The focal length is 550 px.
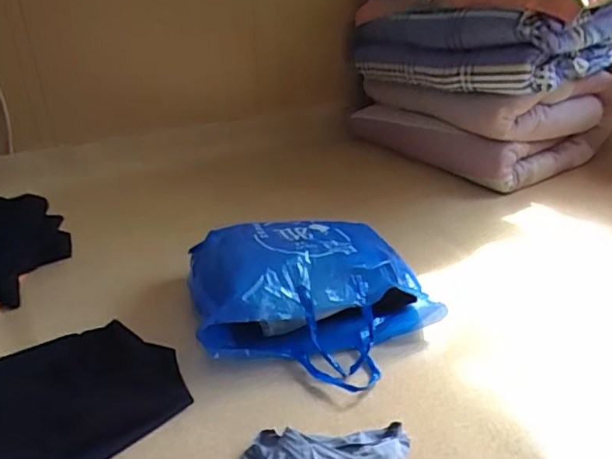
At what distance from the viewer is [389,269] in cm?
98.7

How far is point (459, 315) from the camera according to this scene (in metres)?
1.030

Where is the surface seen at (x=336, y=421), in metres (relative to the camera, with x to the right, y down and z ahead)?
(0.046, 0.287, 0.817)

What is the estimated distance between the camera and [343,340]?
0.972 m

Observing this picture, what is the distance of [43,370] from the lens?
2.733 ft

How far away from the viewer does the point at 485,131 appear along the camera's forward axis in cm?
147.4

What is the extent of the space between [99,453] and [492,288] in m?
0.758

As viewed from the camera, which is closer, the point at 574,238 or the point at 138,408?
the point at 138,408

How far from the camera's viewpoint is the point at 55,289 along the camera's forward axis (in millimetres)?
1087

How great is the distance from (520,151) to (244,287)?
3.200 ft

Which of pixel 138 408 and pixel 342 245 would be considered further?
pixel 342 245

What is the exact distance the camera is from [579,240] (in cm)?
122.1

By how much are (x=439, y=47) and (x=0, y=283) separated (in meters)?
1.191

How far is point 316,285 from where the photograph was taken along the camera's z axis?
3.008ft

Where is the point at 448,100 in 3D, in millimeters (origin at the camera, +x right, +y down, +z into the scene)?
(383, -346, 1476)

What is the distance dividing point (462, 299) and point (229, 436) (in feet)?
1.737

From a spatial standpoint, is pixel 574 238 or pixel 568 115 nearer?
pixel 574 238

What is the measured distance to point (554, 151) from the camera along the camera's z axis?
157.4cm

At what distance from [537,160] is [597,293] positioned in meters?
0.561

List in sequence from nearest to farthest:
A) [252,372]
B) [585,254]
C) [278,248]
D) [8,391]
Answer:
[8,391] < [252,372] < [278,248] < [585,254]

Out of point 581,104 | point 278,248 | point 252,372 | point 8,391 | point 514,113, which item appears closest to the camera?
point 8,391

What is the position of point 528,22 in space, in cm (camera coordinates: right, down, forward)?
(53.1, -49.5, 131.1)

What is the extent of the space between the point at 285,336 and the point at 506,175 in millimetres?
827
